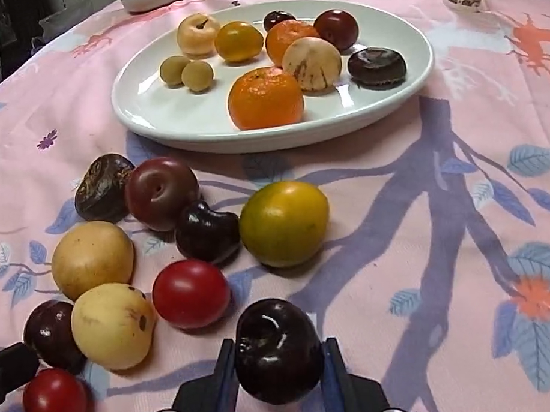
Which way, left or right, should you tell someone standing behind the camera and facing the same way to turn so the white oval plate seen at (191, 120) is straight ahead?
Left
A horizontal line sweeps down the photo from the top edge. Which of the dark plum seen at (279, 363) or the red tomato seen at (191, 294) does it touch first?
The red tomato
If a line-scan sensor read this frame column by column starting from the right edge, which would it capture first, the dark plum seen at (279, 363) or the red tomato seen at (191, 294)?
The dark plum
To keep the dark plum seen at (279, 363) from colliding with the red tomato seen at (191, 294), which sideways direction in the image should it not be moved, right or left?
Left
